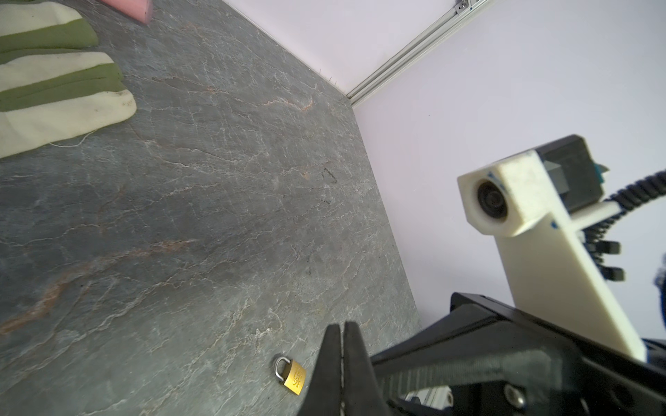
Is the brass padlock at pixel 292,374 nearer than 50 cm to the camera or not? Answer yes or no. Yes
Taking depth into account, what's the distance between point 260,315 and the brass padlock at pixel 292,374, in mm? 70 mm
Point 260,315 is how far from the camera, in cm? 26.5 cm
